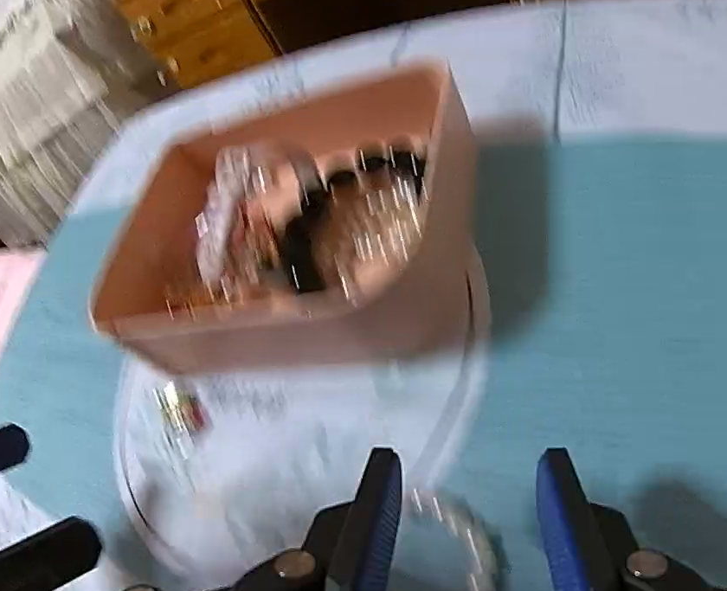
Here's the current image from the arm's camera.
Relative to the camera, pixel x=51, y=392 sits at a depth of 311 mm.
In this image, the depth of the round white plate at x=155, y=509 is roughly 214 mm.
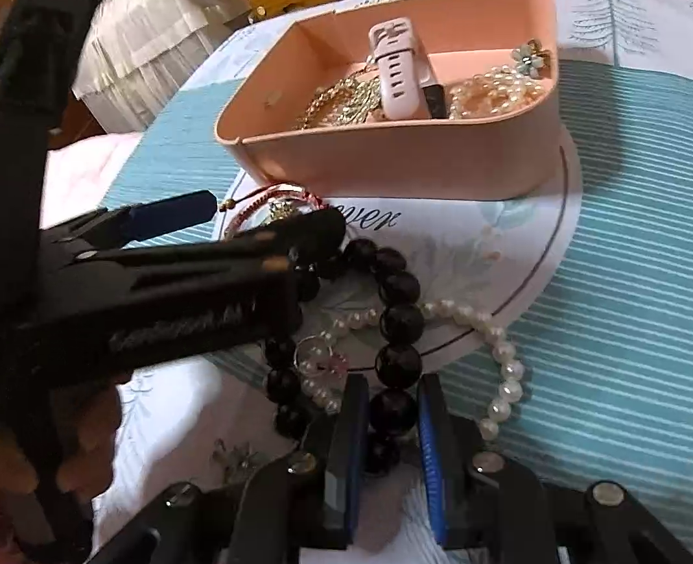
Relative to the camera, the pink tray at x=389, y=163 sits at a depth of 161 mm.
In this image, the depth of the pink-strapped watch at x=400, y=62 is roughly 149 mm.
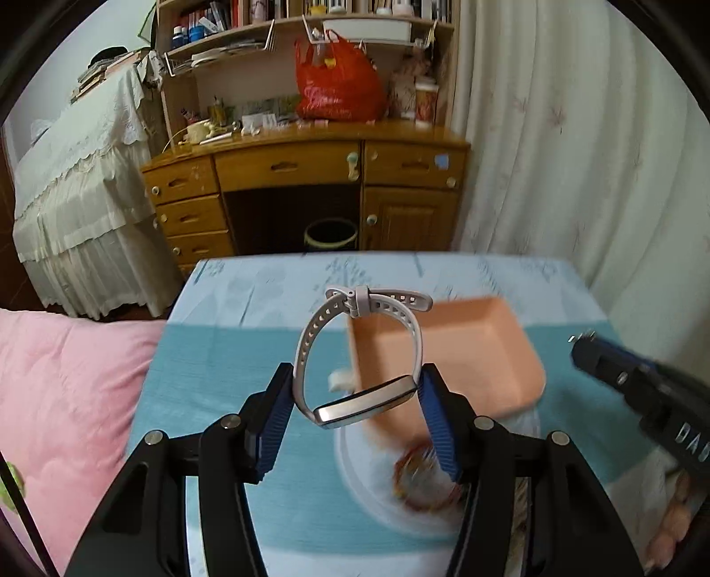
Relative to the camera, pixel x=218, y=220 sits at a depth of 904 mm.
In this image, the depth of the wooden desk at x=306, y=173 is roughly 796 mm.
